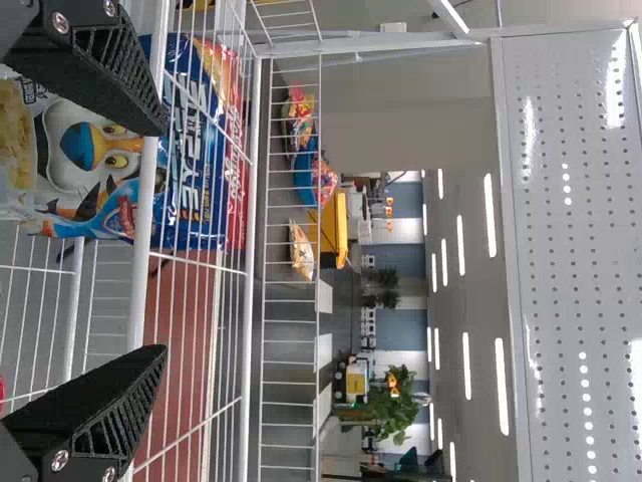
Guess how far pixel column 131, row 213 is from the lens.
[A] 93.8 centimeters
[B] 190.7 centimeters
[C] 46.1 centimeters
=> [C] 46.1 centimeters
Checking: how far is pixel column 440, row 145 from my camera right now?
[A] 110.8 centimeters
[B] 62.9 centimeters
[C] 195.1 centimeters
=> [C] 195.1 centimeters
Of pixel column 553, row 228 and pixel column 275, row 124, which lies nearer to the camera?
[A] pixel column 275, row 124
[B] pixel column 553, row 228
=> [B] pixel column 553, row 228
